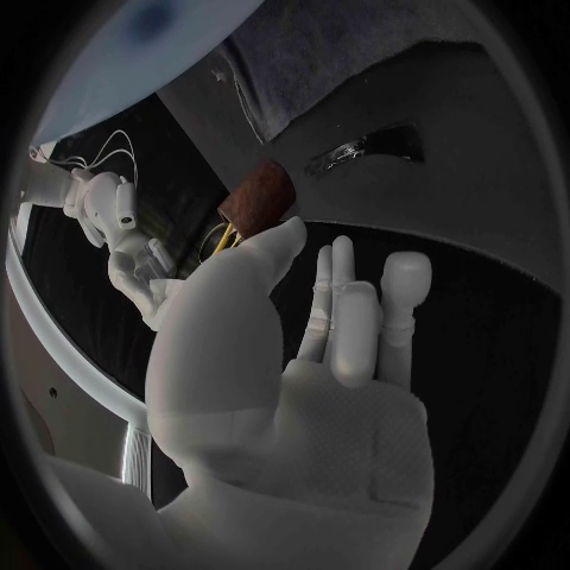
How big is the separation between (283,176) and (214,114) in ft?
0.689

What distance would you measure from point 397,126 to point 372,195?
8.1 centimetres

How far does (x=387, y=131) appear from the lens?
0.342 ft

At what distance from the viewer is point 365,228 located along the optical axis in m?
0.223

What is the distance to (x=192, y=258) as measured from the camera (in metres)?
1.057

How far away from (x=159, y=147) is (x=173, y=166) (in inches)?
5.71

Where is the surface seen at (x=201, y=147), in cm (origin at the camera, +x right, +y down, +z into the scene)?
(-30.2, -38.9, 44.5)

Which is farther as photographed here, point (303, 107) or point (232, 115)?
point (232, 115)

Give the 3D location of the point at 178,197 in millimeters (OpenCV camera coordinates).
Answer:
(-706, -461, 861)

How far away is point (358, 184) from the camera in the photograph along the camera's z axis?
17.8 centimetres

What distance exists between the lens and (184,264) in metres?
1.046

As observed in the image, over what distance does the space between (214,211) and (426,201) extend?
1.134 metres

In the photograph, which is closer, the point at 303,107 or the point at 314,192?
the point at 303,107

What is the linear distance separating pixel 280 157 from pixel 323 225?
0.429ft

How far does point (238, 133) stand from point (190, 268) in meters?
1.029

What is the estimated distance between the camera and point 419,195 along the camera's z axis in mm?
121

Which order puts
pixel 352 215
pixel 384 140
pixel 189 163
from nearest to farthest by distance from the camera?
1. pixel 384 140
2. pixel 352 215
3. pixel 189 163

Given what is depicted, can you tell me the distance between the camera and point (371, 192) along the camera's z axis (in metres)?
0.171

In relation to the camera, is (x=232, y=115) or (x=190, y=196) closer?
(x=232, y=115)

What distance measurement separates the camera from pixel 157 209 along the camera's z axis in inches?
32.41

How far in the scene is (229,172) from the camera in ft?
1.464

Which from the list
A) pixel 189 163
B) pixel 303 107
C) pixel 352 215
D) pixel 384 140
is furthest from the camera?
pixel 189 163

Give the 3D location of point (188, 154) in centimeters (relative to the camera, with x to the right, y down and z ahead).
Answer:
(-62.1, -65.8, 78.1)
